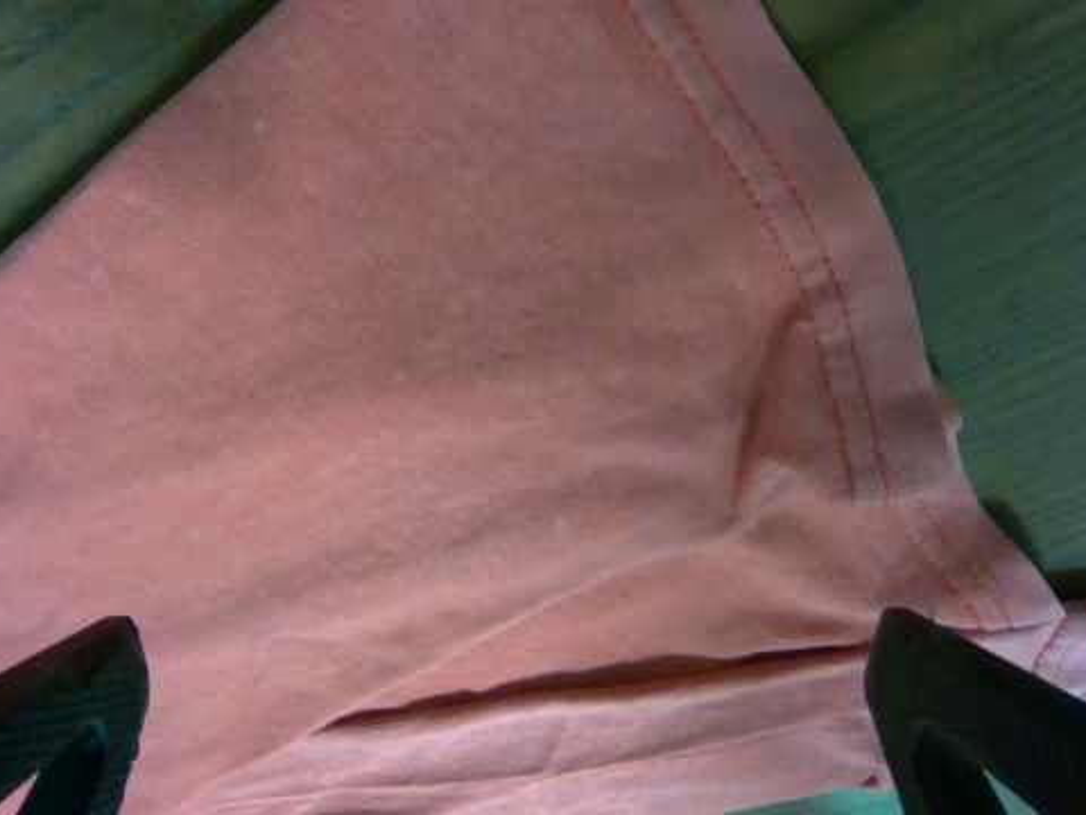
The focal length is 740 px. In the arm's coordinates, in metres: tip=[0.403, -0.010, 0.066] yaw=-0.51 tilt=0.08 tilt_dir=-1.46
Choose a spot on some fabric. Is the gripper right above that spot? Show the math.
Fabric: pixel (428, 397)
Spot straight below the gripper: (485, 395)
Gap right in the image ≈ -0.013 m
Gap up in the image ≈ 0.000 m
Image right, in the arm's axes = (cos(yaw), sin(yaw)) = (cos(-0.51), sin(-0.51)) = (0.873, -0.488)
Image up, in the arm's axes = (-sin(yaw), cos(yaw)) = (0.488, 0.873)
Move = gap right * image right + gap up * image up = -0.013 * (0.873, -0.488) + 0.000 * (0.488, 0.873) = (-0.011, 0.006) m
Goal = tip + move = (0.403, -0.010) + (-0.011, 0.006) = (0.392, -0.004) m
Length of the move = sqrt((-0.011)^2 + 0.006^2) = 0.013 m
Lined up (within 0.02 m)? 0.013 < 0.02, so yes
